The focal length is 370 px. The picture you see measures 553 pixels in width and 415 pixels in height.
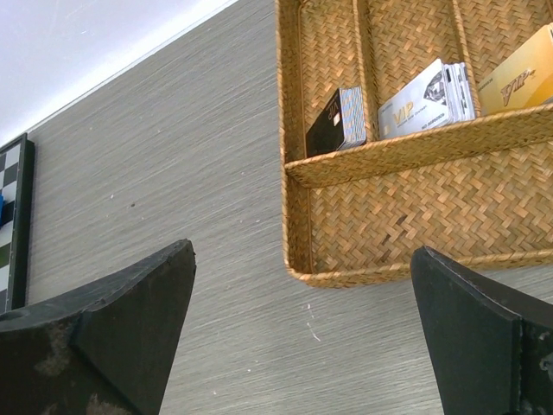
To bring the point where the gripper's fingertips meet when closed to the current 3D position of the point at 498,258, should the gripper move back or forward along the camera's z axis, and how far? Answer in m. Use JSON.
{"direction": "forward", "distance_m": 0.083}

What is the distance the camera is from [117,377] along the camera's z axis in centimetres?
9.3

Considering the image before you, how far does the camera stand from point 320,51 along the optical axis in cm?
43.2

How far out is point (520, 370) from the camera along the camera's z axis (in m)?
0.069

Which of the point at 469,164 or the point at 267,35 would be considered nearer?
the point at 469,164

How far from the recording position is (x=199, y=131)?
491 mm

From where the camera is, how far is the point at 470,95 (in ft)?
0.900

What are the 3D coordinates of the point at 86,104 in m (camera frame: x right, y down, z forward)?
(-0.308, -0.169, 0.637)

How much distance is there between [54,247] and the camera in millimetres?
569

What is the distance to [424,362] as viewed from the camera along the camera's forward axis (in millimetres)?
291

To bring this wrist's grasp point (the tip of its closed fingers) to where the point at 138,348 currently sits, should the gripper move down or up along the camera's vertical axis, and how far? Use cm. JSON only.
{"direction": "down", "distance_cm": 2.1}

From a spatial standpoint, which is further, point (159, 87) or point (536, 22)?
point (159, 87)

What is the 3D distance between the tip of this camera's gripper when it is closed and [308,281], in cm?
15.8

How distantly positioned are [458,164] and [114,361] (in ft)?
1.025

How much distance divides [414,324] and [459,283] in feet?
0.746

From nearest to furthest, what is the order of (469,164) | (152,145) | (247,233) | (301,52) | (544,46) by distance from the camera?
(544,46)
(469,164)
(247,233)
(301,52)
(152,145)

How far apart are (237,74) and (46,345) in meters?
0.461

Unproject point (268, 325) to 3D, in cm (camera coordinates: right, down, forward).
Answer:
(-0.7, 11.6, 36.8)

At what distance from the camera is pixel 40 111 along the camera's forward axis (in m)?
0.687

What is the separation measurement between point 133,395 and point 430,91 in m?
0.284

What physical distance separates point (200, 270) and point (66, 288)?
226 mm

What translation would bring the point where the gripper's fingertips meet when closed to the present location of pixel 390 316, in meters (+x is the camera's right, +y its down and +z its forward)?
(0.088, 0.076, 0.165)

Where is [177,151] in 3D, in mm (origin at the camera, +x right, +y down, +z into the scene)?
(-127, -73, 500)

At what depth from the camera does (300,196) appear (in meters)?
0.363

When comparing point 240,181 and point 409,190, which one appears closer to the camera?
point 409,190

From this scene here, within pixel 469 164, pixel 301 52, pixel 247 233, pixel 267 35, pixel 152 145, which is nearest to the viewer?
pixel 469 164

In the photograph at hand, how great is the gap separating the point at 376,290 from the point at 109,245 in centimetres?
36.1
